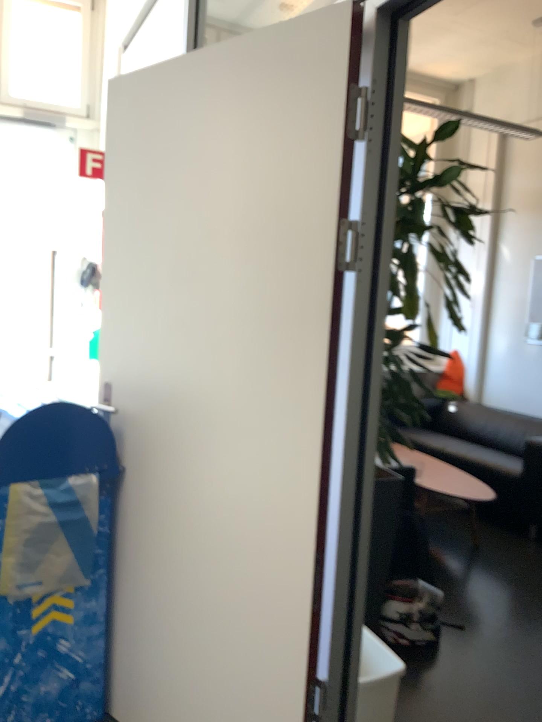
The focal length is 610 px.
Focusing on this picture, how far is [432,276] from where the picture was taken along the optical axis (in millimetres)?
2320

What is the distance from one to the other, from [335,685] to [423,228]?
1.52 metres

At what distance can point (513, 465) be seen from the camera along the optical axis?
3883mm

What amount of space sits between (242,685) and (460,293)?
1.60 m

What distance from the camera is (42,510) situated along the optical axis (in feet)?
5.88

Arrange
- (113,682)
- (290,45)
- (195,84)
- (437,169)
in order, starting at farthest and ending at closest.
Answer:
(437,169)
(113,682)
(195,84)
(290,45)

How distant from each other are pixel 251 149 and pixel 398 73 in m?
0.40

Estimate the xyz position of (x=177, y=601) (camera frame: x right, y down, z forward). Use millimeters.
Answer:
(-277, 711, 1795)

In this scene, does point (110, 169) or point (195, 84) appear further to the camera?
point (110, 169)

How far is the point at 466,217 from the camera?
7.89 ft

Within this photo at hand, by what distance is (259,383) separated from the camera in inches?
61.5

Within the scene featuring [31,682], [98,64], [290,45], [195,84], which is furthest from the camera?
[98,64]

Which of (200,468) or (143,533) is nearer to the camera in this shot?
(200,468)

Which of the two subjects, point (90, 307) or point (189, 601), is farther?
point (90, 307)

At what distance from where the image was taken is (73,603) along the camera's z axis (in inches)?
74.3

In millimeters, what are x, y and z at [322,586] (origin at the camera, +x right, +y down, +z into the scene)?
(124, 567, 1520)

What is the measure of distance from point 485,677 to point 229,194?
210 cm

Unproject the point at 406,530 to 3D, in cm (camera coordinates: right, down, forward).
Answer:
(61, 77, 275)

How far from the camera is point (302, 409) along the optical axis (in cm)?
148

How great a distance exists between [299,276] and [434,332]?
1077 millimetres

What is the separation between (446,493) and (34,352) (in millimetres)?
3042

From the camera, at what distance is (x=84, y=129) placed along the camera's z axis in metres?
4.43

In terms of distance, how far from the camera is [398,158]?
2.11m
